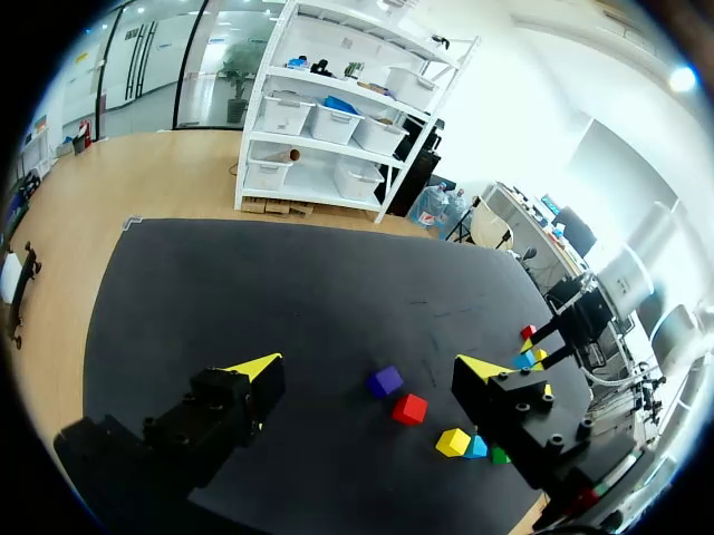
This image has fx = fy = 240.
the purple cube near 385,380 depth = 10.2 inches
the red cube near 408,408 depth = 9.6 inches
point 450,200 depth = 82.0 inches
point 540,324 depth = 22.5 inches
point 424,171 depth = 71.3 inches
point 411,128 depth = 63.6 inches
